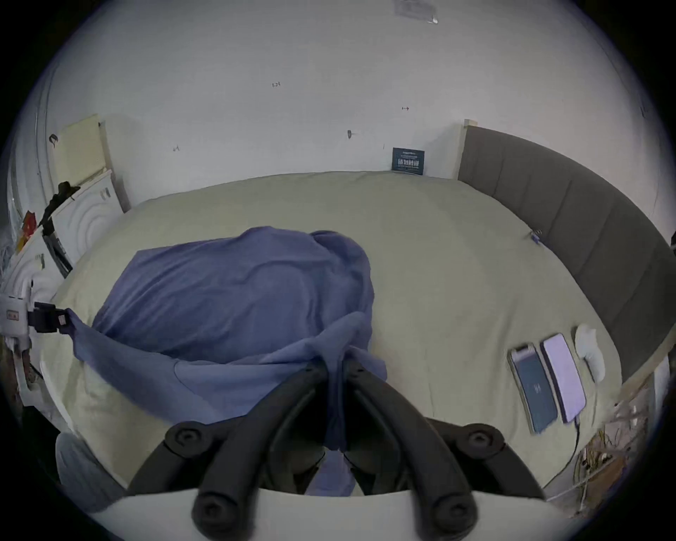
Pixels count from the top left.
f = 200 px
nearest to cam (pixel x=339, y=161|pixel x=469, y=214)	pixel x=469, y=214
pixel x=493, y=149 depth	0.550 m
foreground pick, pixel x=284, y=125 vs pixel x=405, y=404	pixel x=405, y=404
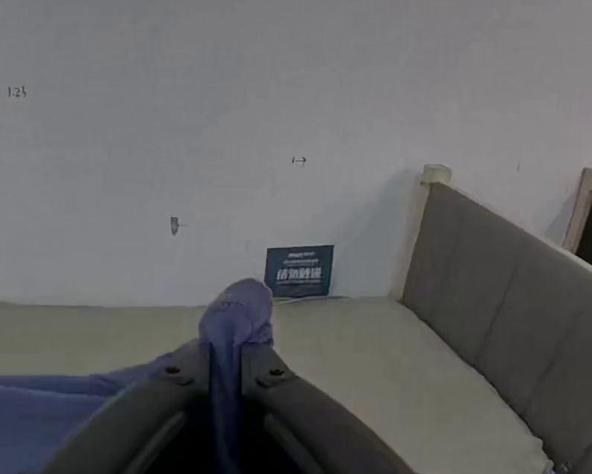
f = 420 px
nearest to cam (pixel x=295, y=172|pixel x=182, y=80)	pixel x=182, y=80
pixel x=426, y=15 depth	0.904 m
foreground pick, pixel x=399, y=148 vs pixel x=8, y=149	pixel x=8, y=149
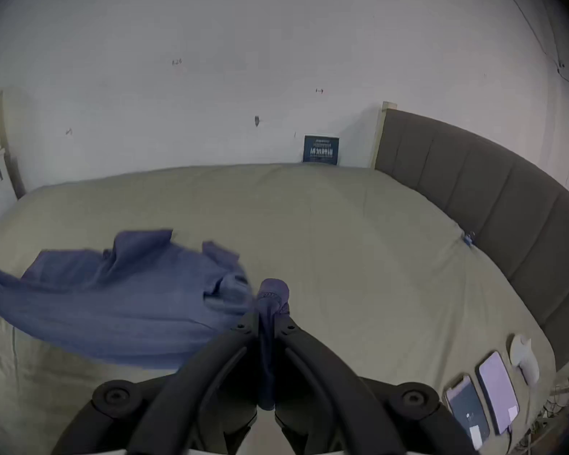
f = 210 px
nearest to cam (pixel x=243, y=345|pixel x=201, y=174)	pixel x=243, y=345
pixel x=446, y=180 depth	0.521 m
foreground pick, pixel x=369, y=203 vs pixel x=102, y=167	pixel x=369, y=203
